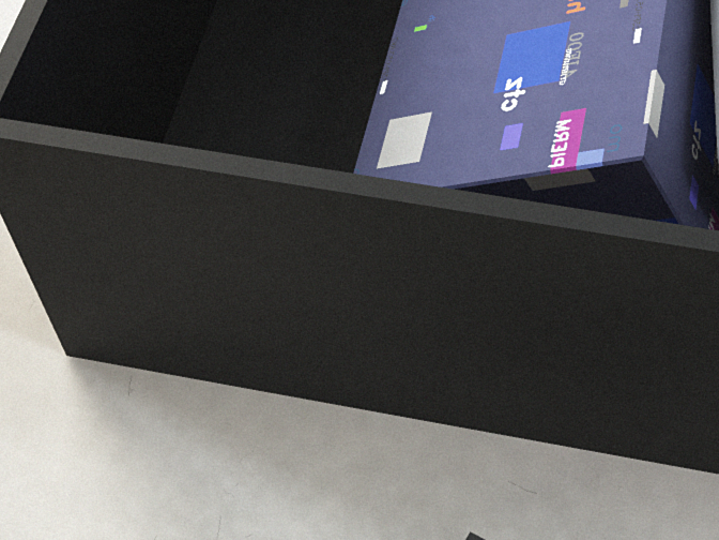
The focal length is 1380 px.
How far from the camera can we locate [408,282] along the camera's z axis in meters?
0.38

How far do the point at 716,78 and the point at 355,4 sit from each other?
183 mm

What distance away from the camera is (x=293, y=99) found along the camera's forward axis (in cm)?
51.5

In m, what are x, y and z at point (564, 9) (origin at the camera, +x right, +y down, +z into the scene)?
(0.062, -0.079, 0.420)

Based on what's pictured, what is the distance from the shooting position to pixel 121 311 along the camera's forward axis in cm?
42.8

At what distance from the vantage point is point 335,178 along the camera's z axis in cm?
34.9

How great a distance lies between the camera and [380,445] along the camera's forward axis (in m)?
0.44

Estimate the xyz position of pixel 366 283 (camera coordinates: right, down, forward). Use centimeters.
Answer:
(0.2, 0.4, 38.1)

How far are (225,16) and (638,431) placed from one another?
0.770 feet

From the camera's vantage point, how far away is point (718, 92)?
1.285 feet

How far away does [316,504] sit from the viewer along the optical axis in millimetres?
431

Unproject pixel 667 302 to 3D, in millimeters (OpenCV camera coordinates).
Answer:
(79, 8, 355)

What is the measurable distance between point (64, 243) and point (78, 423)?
0.08 metres

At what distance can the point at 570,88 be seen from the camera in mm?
399

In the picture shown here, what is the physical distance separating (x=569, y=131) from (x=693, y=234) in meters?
0.07

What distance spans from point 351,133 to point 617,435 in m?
0.15

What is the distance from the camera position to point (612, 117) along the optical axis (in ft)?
1.26
